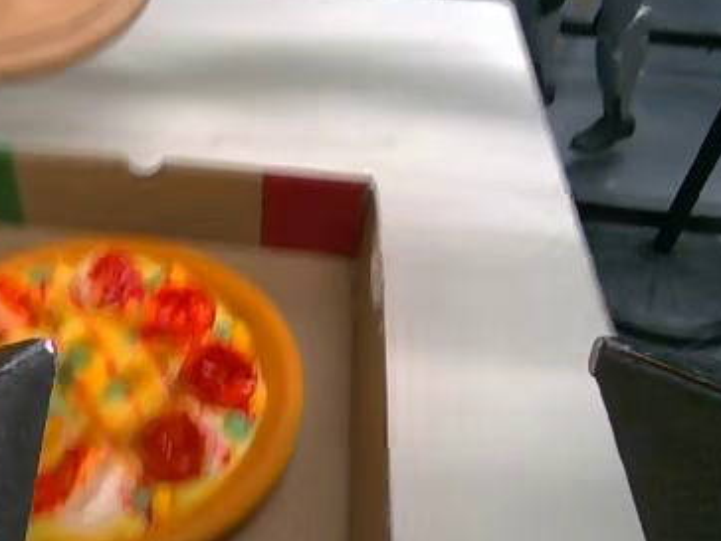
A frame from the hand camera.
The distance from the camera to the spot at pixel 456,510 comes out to 28.3 cm.
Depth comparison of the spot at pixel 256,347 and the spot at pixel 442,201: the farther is the spot at pixel 442,201.
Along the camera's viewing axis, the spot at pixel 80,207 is 36.5 cm out.
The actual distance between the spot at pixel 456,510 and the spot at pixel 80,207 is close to 22.0 cm.
